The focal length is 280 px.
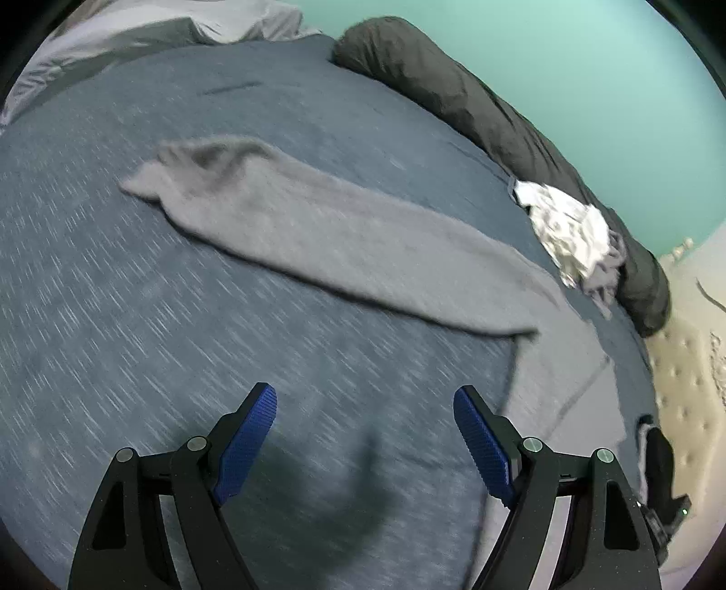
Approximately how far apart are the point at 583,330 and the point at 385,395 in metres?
0.513

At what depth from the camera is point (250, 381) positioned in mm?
162

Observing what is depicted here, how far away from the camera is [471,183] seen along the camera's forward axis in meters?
0.505

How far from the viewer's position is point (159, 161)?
0.566 ft

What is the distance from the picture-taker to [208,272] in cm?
17.8

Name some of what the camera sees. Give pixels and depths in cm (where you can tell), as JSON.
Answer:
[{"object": "bedspread", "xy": [136, 317], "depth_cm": 13.9}, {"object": "dark rolled duvet", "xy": [476, 104], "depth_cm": 60.0}, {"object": "padded headboard", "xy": [685, 395]}]

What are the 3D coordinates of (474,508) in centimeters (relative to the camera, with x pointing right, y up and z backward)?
(9.8, -17.6, -18.8)

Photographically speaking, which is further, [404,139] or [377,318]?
[404,139]

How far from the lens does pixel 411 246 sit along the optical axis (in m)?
0.285

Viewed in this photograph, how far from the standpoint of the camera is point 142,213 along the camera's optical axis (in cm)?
16.5

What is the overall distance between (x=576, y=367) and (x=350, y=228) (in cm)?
43.3

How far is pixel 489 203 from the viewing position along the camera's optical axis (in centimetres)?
49.8

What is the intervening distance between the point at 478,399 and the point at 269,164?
0.254 metres

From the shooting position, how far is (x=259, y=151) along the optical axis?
21.2 centimetres

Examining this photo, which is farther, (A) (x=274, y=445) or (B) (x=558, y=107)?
(B) (x=558, y=107)

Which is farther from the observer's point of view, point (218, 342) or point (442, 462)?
point (442, 462)

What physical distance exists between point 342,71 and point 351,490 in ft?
2.880

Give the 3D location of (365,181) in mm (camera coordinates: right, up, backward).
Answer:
(2, 160, -323)
